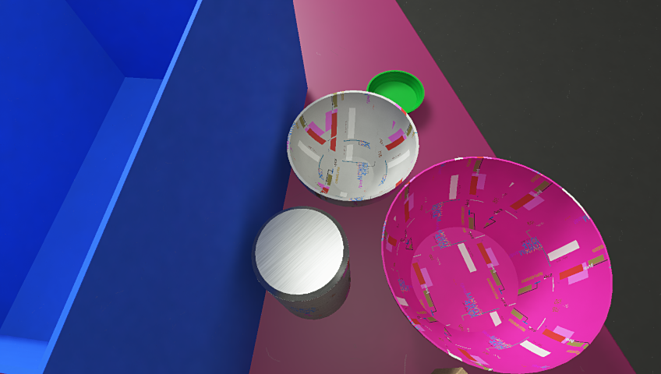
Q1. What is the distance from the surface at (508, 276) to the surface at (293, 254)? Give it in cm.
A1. 22.1

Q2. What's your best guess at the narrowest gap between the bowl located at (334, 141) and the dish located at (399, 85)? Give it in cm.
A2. 3.6

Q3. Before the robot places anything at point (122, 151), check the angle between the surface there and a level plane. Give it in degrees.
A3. 0

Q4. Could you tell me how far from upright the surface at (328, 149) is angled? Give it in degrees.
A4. 42

